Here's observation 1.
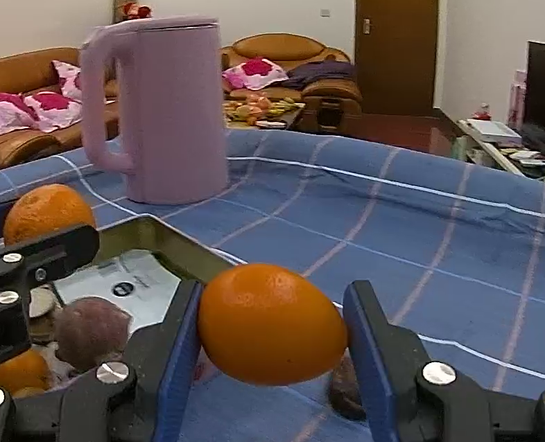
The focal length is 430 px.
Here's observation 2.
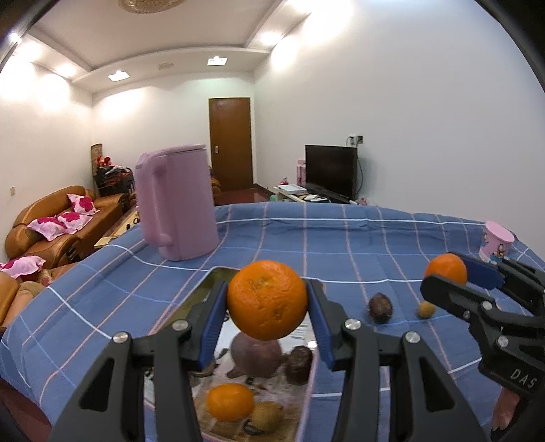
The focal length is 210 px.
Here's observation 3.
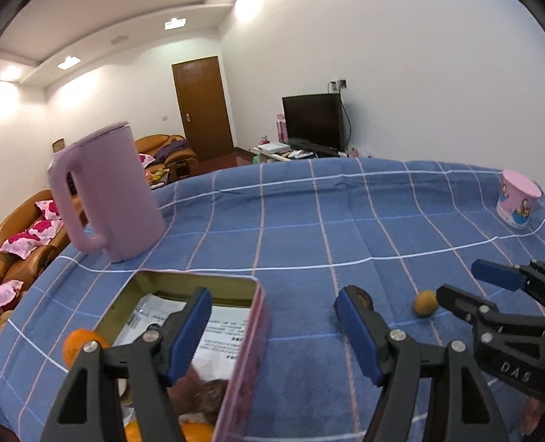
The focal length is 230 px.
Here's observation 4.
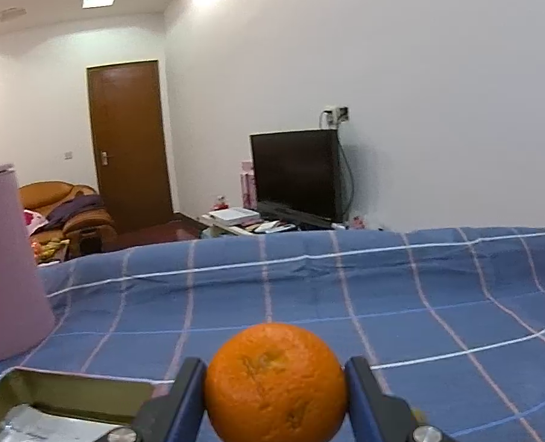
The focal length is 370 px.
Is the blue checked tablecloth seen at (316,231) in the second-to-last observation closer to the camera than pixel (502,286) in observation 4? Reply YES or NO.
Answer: YES
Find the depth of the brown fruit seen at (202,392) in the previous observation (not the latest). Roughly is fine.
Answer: 110 mm
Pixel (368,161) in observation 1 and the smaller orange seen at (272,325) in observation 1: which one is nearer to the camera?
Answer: the smaller orange seen at (272,325) in observation 1
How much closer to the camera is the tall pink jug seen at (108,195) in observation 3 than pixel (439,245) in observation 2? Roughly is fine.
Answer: 93 mm
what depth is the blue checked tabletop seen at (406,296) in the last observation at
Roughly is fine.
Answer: 396 mm
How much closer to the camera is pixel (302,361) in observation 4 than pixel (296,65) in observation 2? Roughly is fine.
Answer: 1973 mm
